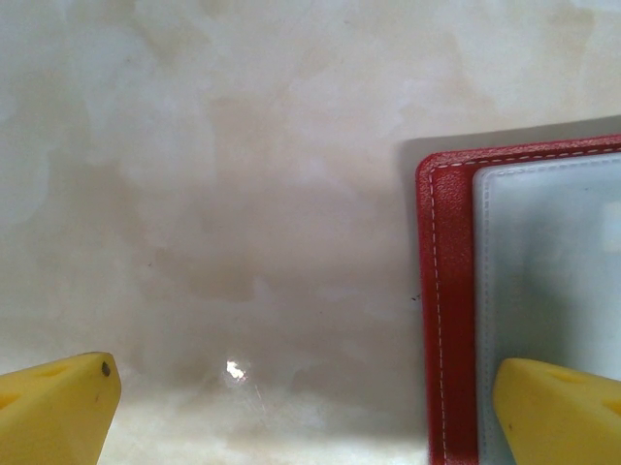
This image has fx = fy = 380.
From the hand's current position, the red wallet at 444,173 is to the right.
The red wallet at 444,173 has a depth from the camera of 4 in.
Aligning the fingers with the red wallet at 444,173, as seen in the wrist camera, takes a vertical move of 2 in up.
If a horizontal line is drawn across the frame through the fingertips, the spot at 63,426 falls below it.
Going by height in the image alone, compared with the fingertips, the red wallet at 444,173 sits higher.
